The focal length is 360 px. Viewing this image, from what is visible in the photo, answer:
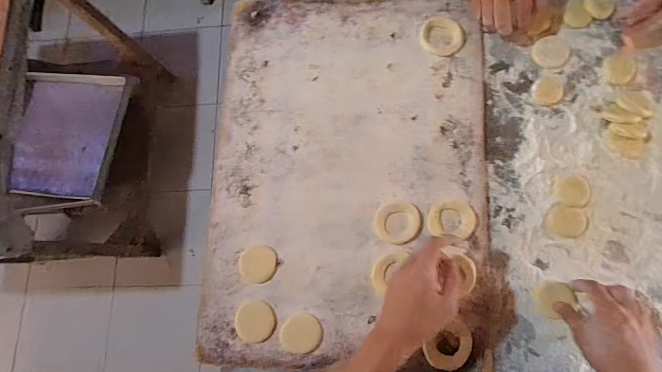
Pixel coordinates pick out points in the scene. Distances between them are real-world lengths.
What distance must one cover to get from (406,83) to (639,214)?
15.49 inches

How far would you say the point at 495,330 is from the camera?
48.4cm

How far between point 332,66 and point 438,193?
272 millimetres

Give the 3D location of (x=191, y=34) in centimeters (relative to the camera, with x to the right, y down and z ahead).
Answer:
(-67.8, -74.3, 182.7)

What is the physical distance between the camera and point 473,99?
0.558m

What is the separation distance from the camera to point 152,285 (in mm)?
1642

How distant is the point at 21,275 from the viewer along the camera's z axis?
5.816 feet

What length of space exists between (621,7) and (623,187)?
0.290 m

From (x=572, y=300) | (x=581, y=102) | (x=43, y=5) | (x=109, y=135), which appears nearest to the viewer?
(x=572, y=300)

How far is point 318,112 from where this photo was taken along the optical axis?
585 millimetres

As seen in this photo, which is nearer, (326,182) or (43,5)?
(326,182)

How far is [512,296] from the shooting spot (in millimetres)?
492

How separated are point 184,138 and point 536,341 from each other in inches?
68.73

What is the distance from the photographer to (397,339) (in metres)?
0.391

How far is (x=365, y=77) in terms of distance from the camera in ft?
1.941

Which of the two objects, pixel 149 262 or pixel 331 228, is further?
pixel 149 262

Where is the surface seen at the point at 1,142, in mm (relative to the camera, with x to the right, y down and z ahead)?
(-852, -112, 994)

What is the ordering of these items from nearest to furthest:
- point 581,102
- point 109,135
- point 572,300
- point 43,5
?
1. point 572,300
2. point 581,102
3. point 109,135
4. point 43,5

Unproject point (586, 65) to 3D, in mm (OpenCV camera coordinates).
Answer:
(405, -191, 549)

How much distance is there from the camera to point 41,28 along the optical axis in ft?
6.136

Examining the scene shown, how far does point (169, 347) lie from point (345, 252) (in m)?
1.485

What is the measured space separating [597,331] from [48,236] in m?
1.636

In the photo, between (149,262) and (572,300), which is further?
(149,262)
